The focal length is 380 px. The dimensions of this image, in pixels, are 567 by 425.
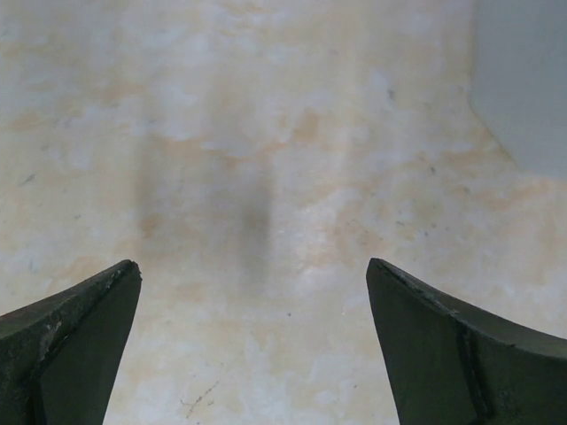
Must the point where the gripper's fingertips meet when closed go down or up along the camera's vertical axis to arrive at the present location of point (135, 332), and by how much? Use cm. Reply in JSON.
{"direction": "down", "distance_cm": 5.3}

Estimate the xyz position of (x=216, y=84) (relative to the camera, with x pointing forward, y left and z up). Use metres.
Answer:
(0.223, 0.039, 0.075)

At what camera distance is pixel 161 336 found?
0.234m

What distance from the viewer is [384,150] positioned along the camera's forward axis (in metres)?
0.246

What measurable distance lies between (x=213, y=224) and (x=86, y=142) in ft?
0.283

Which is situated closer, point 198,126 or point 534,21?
point 198,126

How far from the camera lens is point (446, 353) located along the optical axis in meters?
0.090

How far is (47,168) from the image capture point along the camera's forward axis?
211 millimetres

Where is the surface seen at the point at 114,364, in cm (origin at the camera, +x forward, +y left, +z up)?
(12.0, 5.5, -4.9)

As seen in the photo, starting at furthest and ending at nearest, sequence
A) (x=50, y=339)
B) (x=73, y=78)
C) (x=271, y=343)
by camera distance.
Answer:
(x=271, y=343), (x=73, y=78), (x=50, y=339)

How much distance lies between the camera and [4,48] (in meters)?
0.200

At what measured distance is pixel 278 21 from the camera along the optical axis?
8.85 inches

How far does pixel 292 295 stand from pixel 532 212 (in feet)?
0.578

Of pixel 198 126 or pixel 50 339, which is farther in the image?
pixel 198 126

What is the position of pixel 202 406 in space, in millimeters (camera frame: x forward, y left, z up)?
(244, 53, -126)

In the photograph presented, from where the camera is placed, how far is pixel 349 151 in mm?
242

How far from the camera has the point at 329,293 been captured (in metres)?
0.251

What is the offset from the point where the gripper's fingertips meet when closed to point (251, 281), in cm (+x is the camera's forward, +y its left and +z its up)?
(9.2, 0.9, -2.2)

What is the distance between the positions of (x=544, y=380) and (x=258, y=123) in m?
0.195

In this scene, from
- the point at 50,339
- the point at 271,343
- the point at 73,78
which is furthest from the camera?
the point at 271,343

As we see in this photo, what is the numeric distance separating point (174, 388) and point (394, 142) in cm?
21.1

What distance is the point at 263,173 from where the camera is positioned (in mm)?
234

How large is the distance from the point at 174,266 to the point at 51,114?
4.36 inches

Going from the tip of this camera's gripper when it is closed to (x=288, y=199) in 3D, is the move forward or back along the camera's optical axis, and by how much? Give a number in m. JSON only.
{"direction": "forward", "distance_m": 0.090}

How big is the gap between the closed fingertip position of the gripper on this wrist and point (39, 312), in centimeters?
7.6

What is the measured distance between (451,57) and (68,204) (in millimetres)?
251
